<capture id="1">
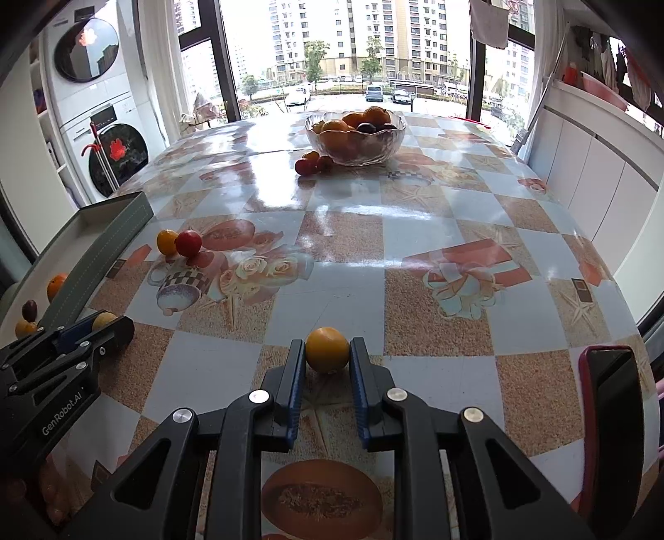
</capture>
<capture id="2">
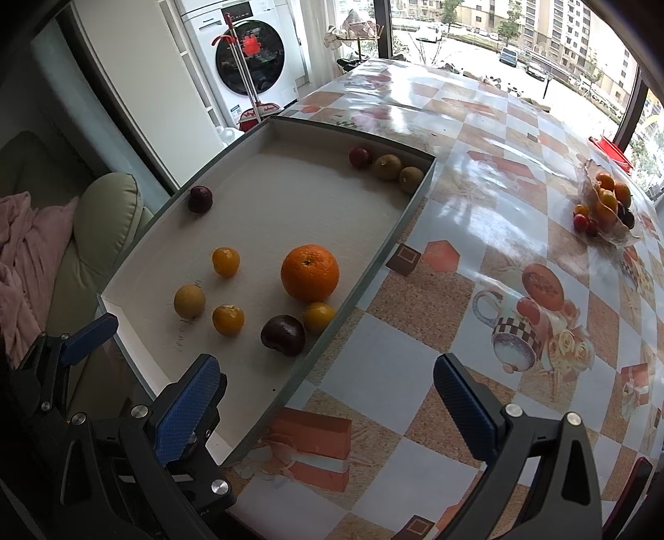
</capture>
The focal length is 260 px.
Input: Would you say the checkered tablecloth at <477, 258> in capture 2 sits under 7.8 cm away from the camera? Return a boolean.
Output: False
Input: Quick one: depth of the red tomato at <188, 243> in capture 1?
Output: Around 18.5 cm.
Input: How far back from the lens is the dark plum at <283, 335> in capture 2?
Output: Around 15.4 cm.
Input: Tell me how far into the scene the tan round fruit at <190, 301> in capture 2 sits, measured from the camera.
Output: Around 17.3 cm.
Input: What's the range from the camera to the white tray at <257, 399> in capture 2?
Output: Around 15.8 cm.
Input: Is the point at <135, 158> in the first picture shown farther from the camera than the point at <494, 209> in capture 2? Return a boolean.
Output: True
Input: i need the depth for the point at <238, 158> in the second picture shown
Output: Around 26.1 cm.
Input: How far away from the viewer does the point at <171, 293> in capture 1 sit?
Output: Around 17.1 cm.
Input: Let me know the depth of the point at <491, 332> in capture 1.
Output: Around 12.7 cm.
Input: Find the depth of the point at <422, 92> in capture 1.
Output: Around 230.3 cm.
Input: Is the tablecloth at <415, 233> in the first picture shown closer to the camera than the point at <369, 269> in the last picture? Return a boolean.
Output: False
